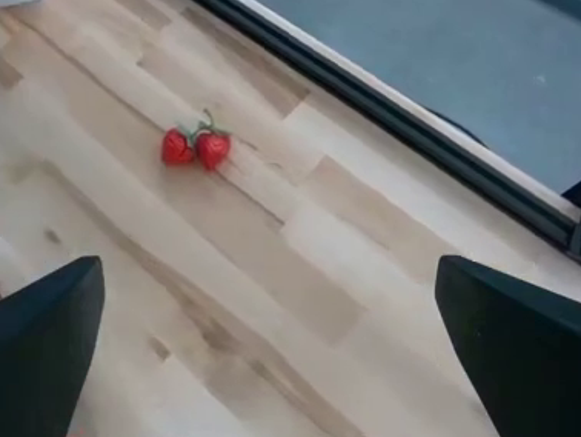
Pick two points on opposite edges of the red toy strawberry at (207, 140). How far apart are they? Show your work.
Real size ≈ 3.5 cm
Opposite edges: (198, 130), (224, 159)
Size in the image = √((224 − 198)² + (159 − 130)²) = 39 px
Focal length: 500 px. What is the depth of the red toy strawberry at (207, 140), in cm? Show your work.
Distance = focal length × real size ÷ size in the image = 500 × 3.5 ÷ 39 = 44.9 cm
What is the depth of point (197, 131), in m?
0.473
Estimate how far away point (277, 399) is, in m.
0.388
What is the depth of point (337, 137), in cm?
46.7
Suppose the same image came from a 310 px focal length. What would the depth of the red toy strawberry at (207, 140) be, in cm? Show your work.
Distance = focal length × real size ÷ size in the image = 310 × 3.5 ÷ 39 = 27.8 cm
